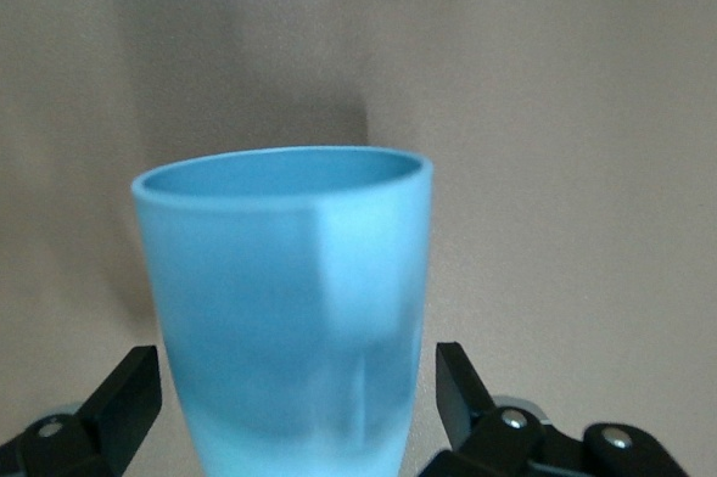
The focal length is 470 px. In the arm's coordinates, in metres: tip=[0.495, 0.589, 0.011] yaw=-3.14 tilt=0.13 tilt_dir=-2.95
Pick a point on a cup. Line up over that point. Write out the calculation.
Cup: pixel (285, 254)
Going straight down, the gripper lands at: (299, 358)
Error right in the image ≈ -0.007 m
Error up in the image ≈ 0.050 m
Image right, in the arm's axes = (cos(yaw), sin(yaw)) = (cos(-3.14), sin(-3.14)) = (-1.000, -0.002)
Image up, in the arm's axes = (-sin(yaw), cos(yaw)) = (0.002, -1.000)
Move = error right · image right + error up · image up = -0.007 · (-1.000, -0.002) + 0.050 · (0.002, -1.000) = (0.007, -0.050) m
Goal = tip + move = (0.495, 0.589) + (0.007, -0.050) = (0.502, 0.539) m
Distance to move = √(0.007² + (-0.050)²) = 0.050 m
Lined up already (within 0.02 m)? 0.050 ≥ 0.02, so no
